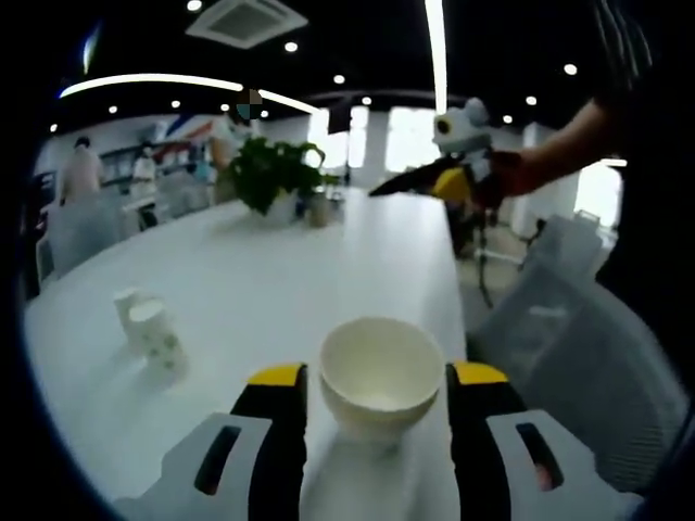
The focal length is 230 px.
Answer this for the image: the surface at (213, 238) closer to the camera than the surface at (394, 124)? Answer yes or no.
yes
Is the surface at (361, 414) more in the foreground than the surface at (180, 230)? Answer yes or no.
yes
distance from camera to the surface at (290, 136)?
545.7 cm
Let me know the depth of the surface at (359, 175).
542.3 cm
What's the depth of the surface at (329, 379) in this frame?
10.7 cm
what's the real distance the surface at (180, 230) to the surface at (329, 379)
90.9 cm
